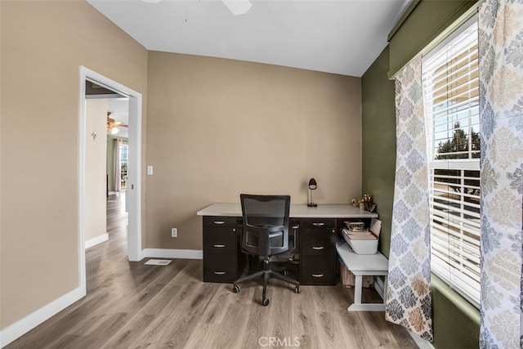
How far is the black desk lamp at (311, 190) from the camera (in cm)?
302.1
